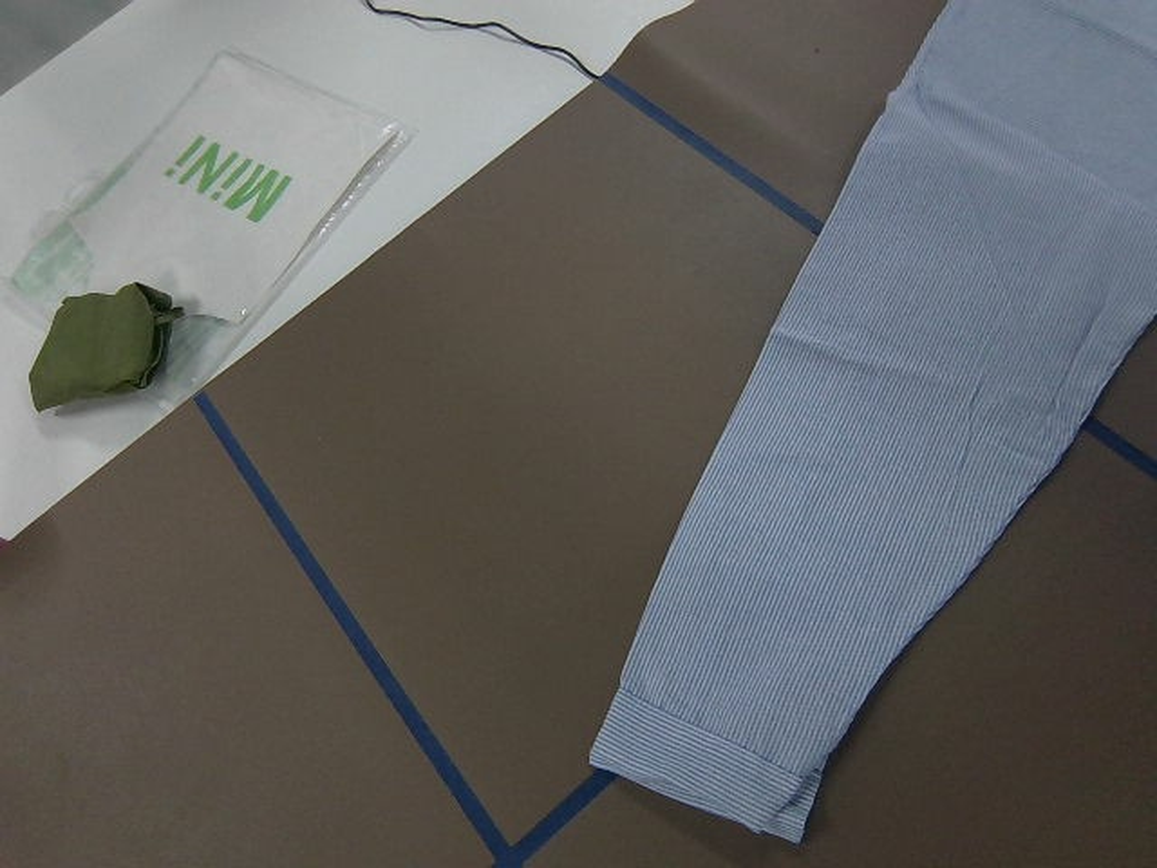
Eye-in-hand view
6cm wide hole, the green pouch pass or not no
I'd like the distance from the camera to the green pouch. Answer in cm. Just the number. 75.3
